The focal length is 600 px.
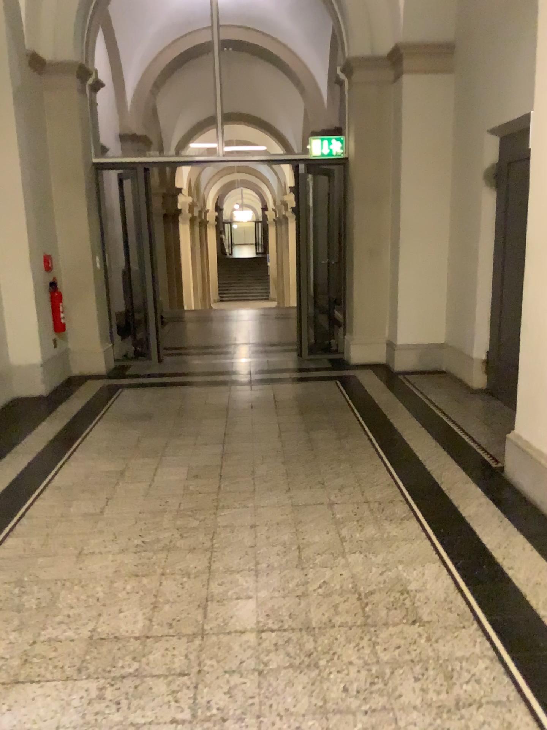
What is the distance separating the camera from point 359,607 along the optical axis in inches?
91.4

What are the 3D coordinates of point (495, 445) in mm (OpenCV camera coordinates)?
(1469, 545, 4016)

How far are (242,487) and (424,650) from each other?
5.06 ft

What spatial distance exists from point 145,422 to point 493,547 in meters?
2.76

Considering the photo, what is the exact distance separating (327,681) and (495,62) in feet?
15.0

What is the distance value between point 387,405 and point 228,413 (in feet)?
4.29

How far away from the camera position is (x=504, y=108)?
4.38m

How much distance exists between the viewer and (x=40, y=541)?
2865mm

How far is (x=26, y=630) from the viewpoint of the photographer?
2238mm

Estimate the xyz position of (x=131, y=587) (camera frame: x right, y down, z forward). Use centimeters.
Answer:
(-59, 92, 248)

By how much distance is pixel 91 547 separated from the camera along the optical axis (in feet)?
9.19

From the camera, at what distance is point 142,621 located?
2.26 meters

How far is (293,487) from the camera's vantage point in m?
3.41

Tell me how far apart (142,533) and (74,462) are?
114cm

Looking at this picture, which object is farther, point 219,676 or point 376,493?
point 376,493

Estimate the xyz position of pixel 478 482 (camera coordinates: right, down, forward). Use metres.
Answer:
(1.15, 0.67, 3.42)

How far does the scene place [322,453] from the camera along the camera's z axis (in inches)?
154

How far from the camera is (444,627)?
7.21ft

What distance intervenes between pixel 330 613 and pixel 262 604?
0.27 metres
